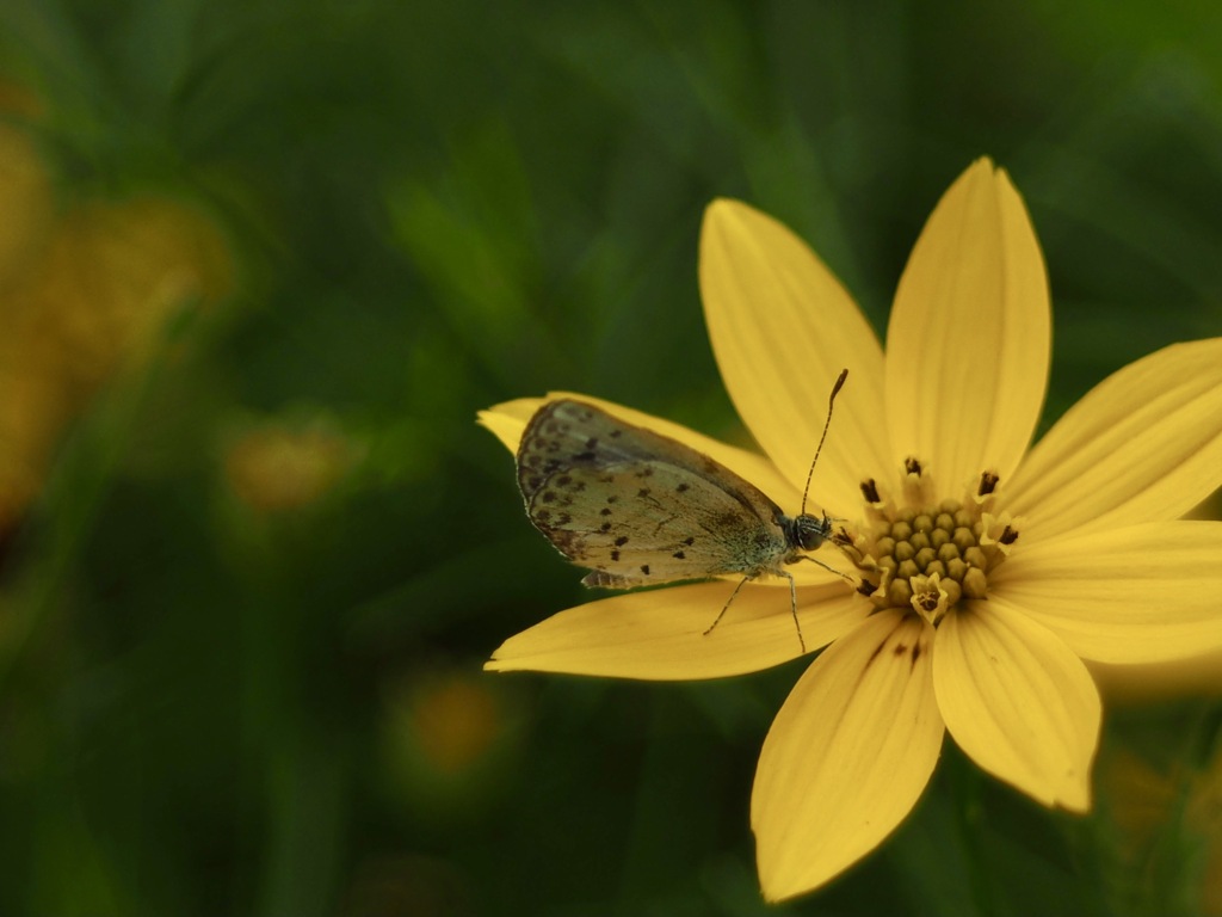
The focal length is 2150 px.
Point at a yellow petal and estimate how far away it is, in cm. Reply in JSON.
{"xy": [678, 632], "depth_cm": 10.2}
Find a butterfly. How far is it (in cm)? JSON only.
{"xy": [654, 504], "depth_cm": 10.7}
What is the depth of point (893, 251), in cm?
15.4
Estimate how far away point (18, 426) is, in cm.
13.7
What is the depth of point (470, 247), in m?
0.14
